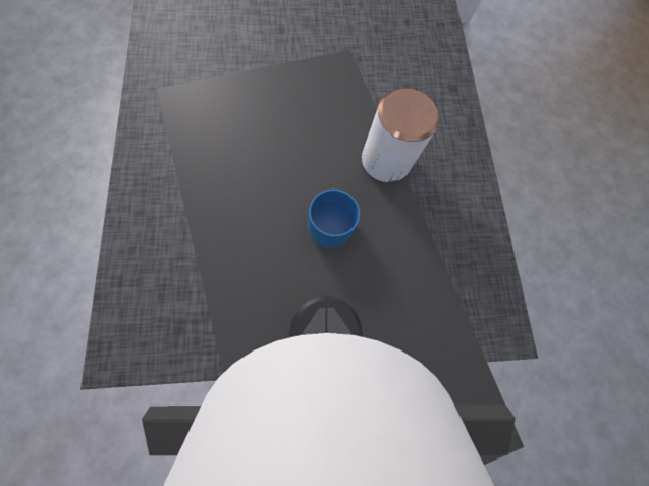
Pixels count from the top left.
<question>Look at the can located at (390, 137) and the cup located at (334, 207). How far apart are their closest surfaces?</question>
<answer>0.064 metres</answer>
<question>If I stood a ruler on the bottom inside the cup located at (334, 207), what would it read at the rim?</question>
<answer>0.043 metres</answer>
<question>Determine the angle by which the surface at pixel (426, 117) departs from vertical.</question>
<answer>90°</answer>
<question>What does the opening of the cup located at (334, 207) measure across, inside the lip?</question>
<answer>0.060 metres</answer>
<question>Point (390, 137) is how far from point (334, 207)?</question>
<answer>0.122 metres</answer>
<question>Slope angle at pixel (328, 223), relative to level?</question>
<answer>0°</answer>
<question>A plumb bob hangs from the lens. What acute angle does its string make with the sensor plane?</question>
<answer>72°</answer>
